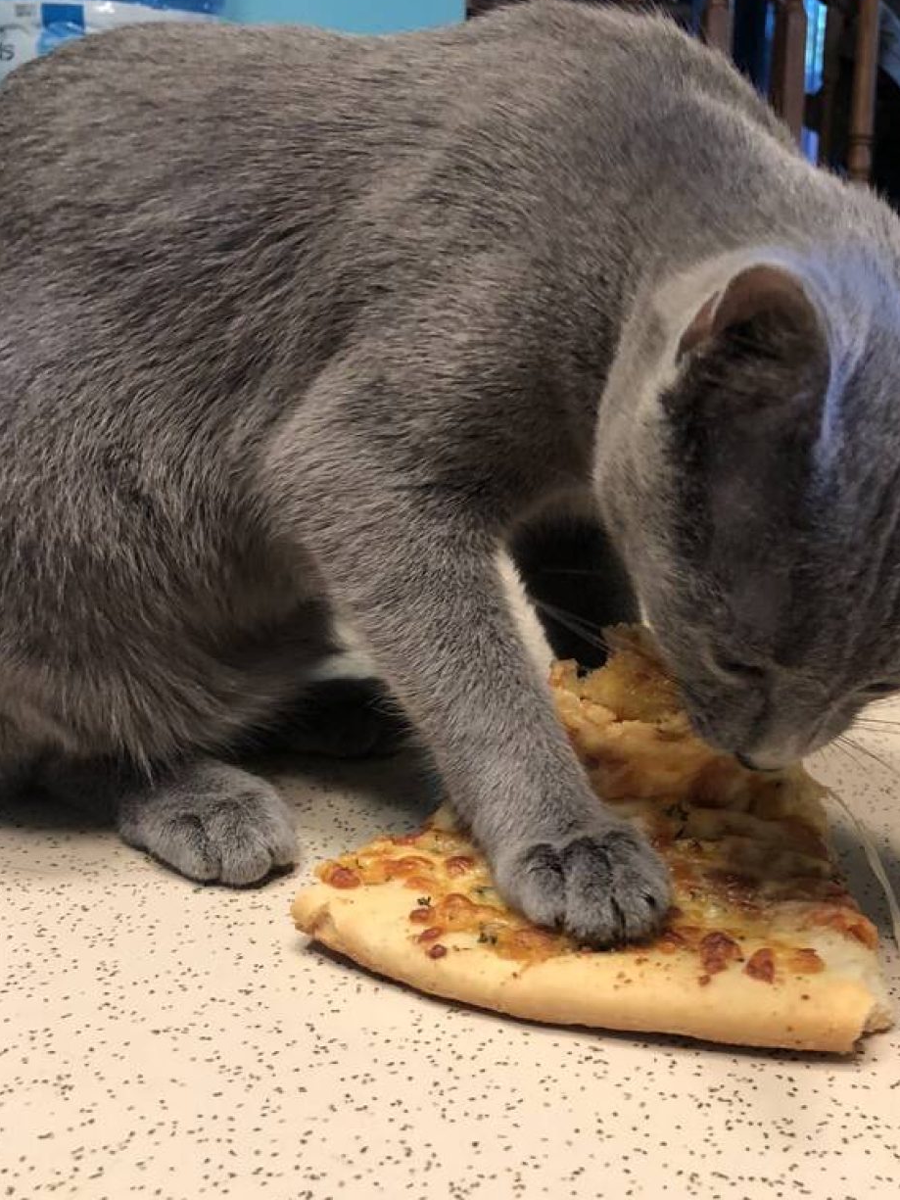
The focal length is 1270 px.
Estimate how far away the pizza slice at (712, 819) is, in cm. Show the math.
Edge pixels: (292, 913), (867, 917)
Physical size ≈ 13.5 cm
Size in the image = √((867 - 292)² + (917 - 913)²) = 575 px
Distance = focal length · physical size / size in the image = 1270 · 13.5 / 575 = 29.8 cm
